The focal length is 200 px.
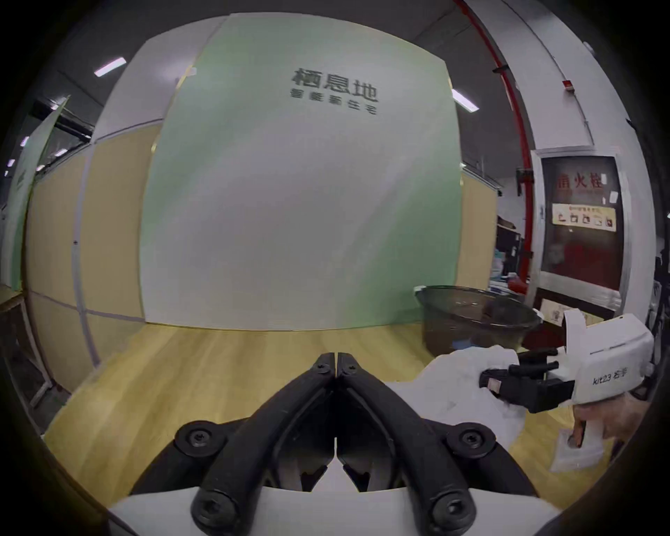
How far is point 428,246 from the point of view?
66.3cm

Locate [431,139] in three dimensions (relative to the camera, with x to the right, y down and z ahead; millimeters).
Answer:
(374, -508, 611)

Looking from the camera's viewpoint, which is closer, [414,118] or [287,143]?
[287,143]

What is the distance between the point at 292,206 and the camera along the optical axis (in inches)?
20.58

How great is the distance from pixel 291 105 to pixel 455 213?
703 mm

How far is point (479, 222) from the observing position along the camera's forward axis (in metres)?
0.773

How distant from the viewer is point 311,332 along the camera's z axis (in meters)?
0.578

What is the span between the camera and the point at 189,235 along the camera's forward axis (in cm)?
44.9

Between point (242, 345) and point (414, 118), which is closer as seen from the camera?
point (242, 345)

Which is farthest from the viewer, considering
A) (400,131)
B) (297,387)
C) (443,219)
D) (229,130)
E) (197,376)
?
(443,219)

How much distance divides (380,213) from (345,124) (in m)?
0.313

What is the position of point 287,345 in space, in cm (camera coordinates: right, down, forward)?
(-12.5, 20.2, 49.0)

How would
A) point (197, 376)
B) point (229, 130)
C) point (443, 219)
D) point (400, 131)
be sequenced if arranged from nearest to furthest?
1. point (197, 376)
2. point (229, 130)
3. point (400, 131)
4. point (443, 219)

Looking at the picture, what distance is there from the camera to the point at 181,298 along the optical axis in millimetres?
463

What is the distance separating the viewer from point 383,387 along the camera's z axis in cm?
7.3

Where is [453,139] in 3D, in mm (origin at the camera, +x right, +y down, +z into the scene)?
(510, -557, 639)

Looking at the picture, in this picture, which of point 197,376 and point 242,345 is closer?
point 197,376

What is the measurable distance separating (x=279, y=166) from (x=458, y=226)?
688 millimetres

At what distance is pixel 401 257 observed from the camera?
638 millimetres

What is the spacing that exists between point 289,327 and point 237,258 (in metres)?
0.252

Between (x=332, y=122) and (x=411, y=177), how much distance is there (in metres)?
0.323

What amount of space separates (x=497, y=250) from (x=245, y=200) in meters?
2.090

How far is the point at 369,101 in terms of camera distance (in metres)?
0.531
